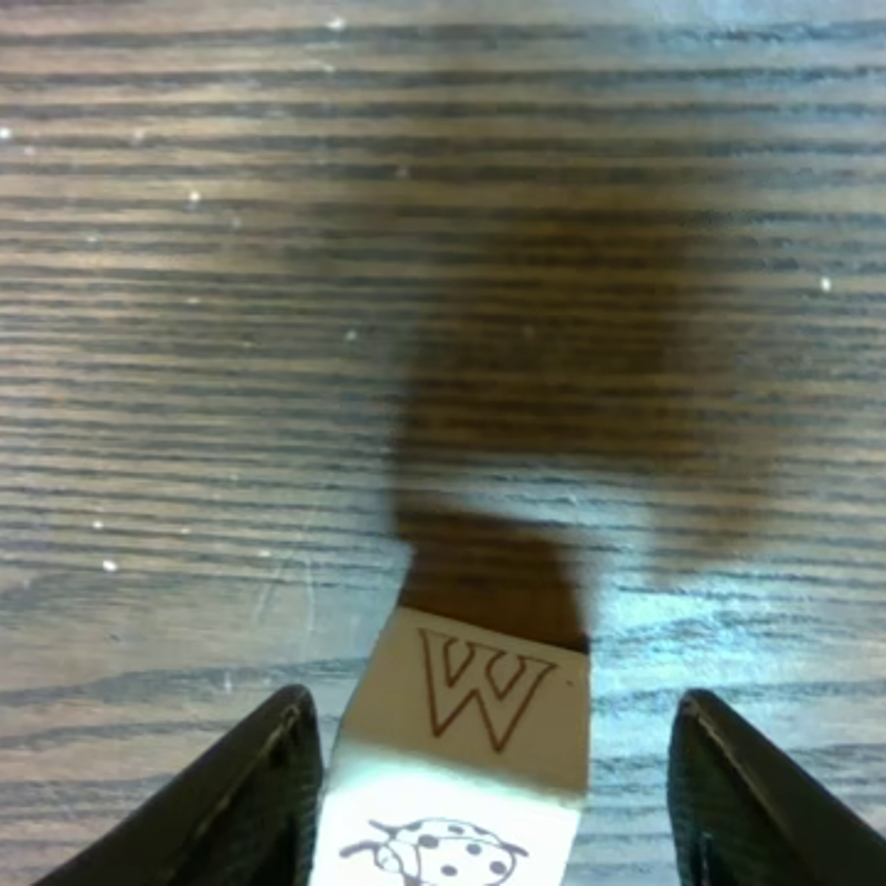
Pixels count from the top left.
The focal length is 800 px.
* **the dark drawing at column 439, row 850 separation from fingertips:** 0.014 m.
